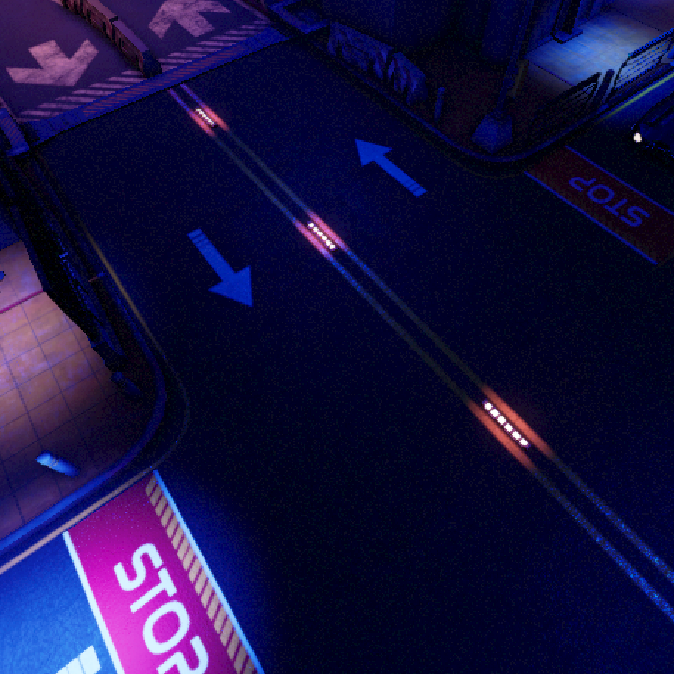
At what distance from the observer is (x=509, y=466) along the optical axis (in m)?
9.19

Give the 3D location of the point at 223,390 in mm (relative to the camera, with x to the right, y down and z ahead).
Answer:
(-2392, 1082, 10091)

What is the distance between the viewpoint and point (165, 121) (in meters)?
14.4

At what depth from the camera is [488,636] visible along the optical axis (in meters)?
7.97

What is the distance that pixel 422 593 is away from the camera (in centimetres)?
827

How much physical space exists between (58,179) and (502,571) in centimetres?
1461

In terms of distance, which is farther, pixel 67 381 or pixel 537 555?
pixel 67 381

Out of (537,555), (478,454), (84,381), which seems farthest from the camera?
(84,381)

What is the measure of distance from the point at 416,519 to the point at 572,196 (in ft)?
30.7

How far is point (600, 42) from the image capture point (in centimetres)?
1558

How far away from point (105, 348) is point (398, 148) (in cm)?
957

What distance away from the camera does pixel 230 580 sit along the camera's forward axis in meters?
8.45

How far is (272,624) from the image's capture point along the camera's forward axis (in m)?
8.13

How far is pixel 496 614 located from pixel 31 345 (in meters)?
10.6

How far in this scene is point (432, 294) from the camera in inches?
436

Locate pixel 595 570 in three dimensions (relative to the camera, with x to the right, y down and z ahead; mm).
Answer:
(4404, 3935, 8352)

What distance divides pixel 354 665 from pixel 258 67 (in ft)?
55.0

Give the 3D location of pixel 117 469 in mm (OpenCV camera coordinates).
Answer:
(-4151, 2470, 9182)

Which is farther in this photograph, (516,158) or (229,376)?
(516,158)

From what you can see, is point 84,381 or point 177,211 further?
point 177,211

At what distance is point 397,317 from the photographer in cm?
1080

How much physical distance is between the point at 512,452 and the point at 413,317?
3459mm

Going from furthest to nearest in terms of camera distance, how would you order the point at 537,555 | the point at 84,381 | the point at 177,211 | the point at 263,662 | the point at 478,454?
the point at 177,211 > the point at 84,381 > the point at 478,454 > the point at 537,555 > the point at 263,662
